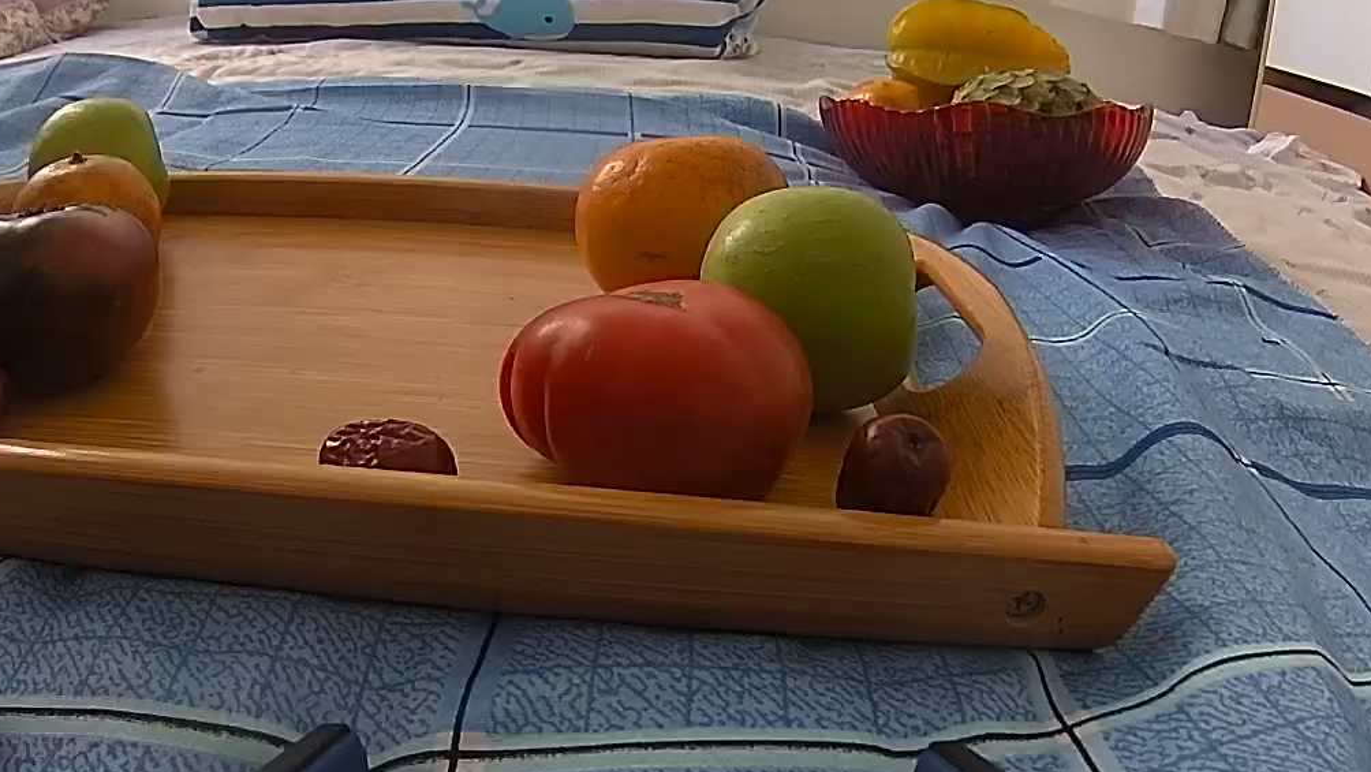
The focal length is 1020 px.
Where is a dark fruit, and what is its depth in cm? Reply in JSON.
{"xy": [895, 469], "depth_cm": 18.9}
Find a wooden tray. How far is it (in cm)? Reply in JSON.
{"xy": [317, 302], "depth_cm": 30.5}
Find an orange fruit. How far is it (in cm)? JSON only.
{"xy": [75, 178], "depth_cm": 27.2}
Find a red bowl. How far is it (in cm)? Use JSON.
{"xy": [985, 160], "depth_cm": 52.8}
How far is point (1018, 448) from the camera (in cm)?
21.2
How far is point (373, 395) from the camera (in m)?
0.249
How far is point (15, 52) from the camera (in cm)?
122.5
